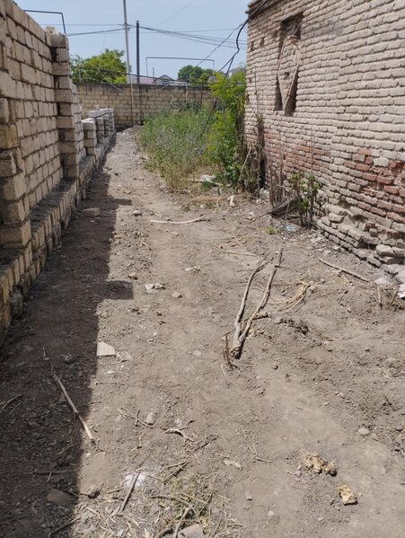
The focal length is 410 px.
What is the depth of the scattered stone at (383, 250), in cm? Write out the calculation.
Endpoints: (375, 251), (393, 251)
Real size ≈ 18.5 cm
Apparent size = 393 − 375 = 18 px
Distance = focal length × real size / apparent size = 410 × 18.5 / 18 = 421.4 cm
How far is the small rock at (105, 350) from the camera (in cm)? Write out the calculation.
Endpoints: (96, 351), (115, 351)
Real size ≈ 14.5 cm
Apparent size = 115 − 96 = 19 px
Distance = focal length × real size / apparent size = 410 × 14.5 / 19 = 312.9 cm
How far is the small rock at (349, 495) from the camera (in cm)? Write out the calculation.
Endpoints: (343, 484), (351, 505)
Real size ≈ 11.2 cm
Apparent size = √((351 − 343)² + (505 − 484)²) = 22 px
Distance = focal length × real size / apparent size = 410 × 11.2 / 22 = 208.7 cm
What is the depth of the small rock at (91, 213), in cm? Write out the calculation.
Endpoints: (82, 213), (100, 212)
Real size ≈ 27.2 cm
Apparent size = √((100 − 82)² + (213 − 212)²) = 18 px
Distance = focal length × real size / apparent size = 410 × 27.2 / 18 = 619.6 cm
